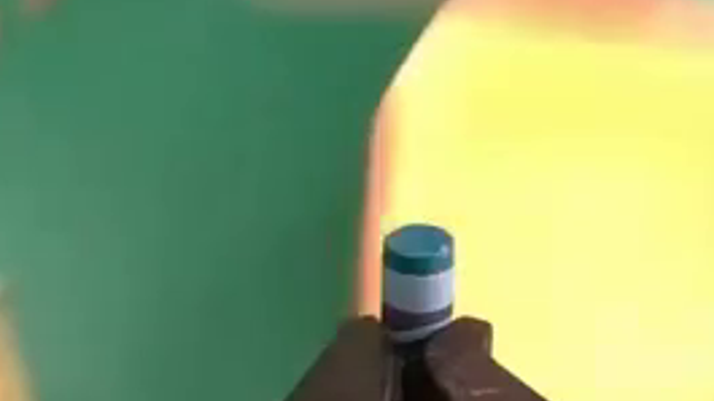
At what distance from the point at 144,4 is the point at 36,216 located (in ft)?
0.28

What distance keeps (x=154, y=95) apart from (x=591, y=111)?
0.14m

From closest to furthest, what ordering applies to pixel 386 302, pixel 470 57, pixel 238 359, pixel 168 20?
pixel 386 302 → pixel 470 57 → pixel 238 359 → pixel 168 20

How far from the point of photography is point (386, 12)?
32.4cm

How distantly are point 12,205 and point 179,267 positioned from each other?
5.6 cm

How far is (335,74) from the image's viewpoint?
312 millimetres

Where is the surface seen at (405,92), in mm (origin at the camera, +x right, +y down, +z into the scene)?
(12, -28, 226)

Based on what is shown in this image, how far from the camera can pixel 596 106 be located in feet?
0.89

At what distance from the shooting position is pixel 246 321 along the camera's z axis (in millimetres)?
276

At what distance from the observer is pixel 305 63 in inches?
12.21

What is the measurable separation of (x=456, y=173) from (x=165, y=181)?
0.321ft

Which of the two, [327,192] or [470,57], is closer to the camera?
[470,57]

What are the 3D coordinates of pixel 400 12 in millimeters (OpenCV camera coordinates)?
(16, -69, 325)

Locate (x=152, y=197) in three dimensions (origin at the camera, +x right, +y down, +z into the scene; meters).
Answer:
(-0.067, -0.001, 0.283)

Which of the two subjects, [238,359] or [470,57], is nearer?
[470,57]

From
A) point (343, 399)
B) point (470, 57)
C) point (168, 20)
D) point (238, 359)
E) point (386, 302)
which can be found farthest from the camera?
point (168, 20)

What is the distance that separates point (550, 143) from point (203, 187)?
11.6 cm

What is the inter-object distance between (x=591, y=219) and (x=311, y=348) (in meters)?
0.11

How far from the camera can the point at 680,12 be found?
1.156 feet

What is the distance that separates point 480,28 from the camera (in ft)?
0.77

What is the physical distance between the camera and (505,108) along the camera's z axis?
275 millimetres

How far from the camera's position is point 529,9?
24.0cm
